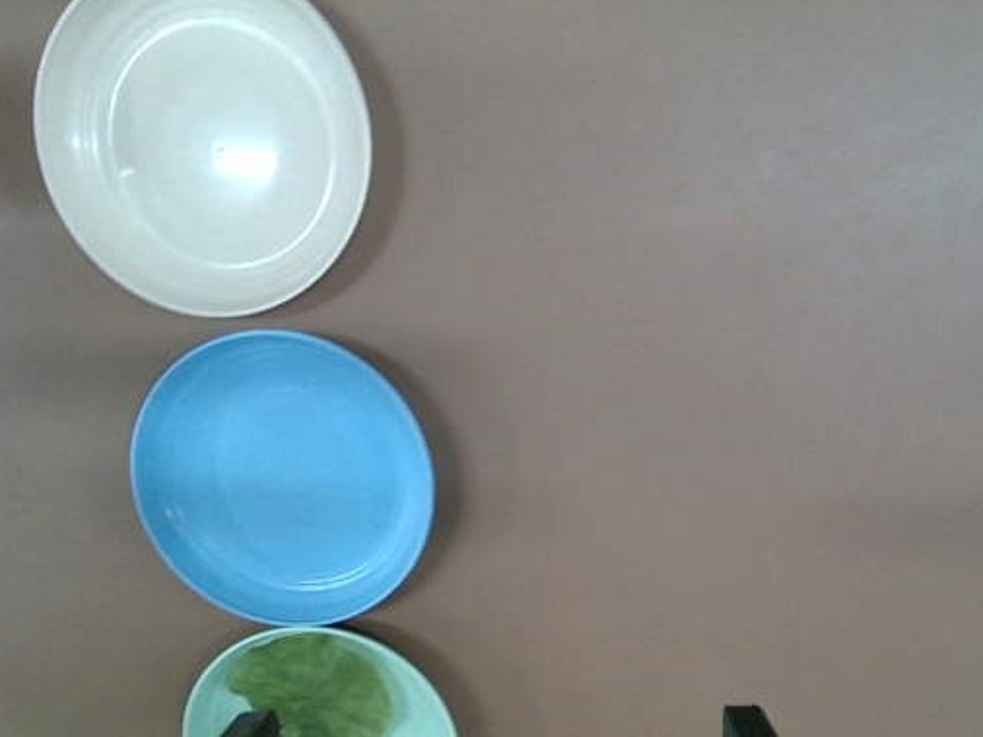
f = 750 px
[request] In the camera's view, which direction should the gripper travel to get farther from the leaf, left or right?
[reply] right
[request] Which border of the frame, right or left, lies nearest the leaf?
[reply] left
